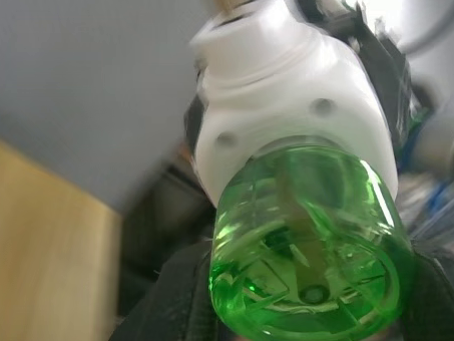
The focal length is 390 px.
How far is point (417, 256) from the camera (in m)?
0.078
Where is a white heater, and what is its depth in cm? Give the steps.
Position in the image: (284, 103)
Opposite edges: (202, 99), (373, 90)
Size in the image = sqrt((373 - 202)**2 + (99 - 90)**2) = 171 px
Real size ~ 4.5 cm
Depth = focal length * real size / size in the image = 390 * 4.5 / 171 = 10.3 cm
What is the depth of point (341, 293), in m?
0.081
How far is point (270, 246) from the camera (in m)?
0.075
